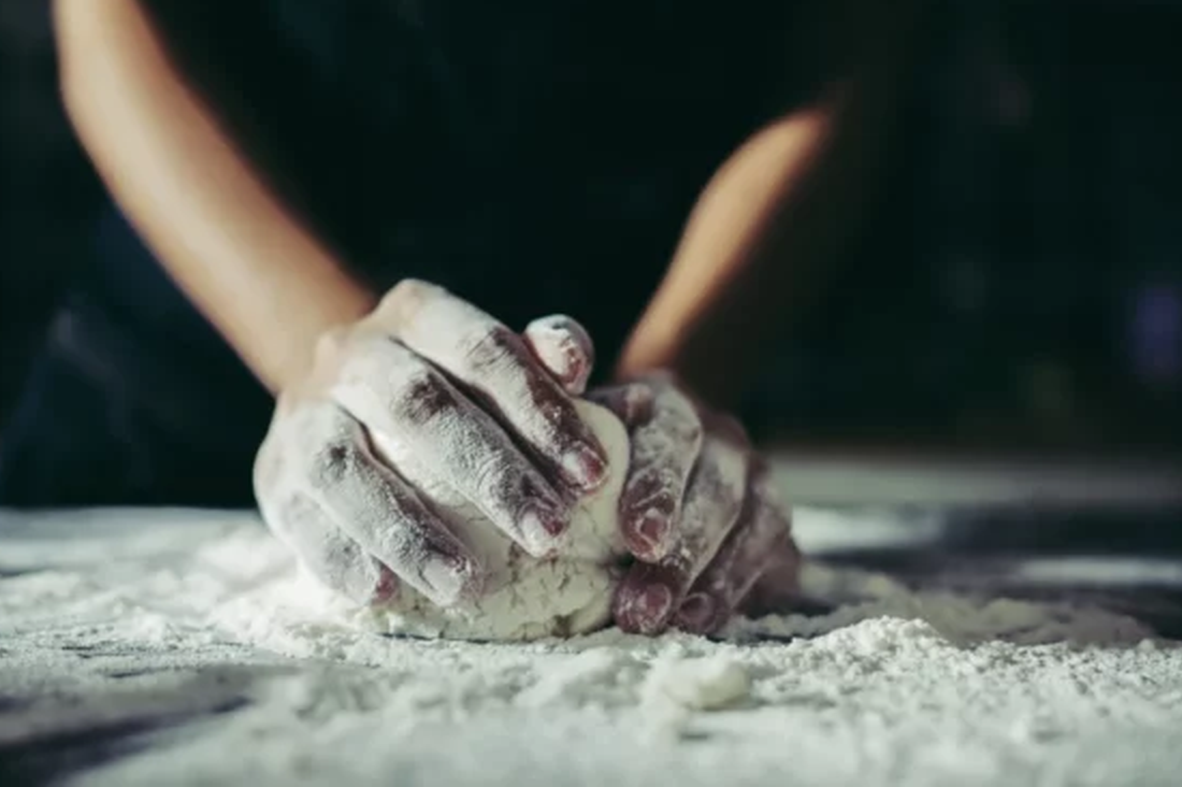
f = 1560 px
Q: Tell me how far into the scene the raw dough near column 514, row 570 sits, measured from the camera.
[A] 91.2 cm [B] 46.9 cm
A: B
